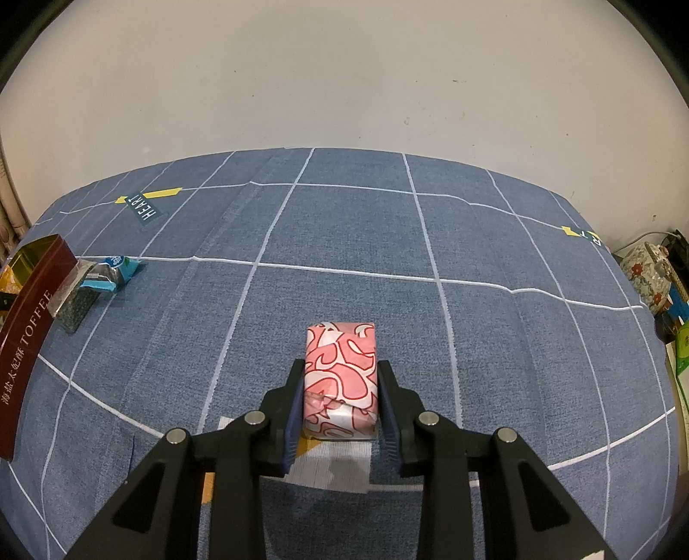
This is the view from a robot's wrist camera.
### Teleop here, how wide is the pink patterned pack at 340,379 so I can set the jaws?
It's about 2.9 cm across.

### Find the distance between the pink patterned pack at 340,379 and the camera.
It's about 10.1 cm away.

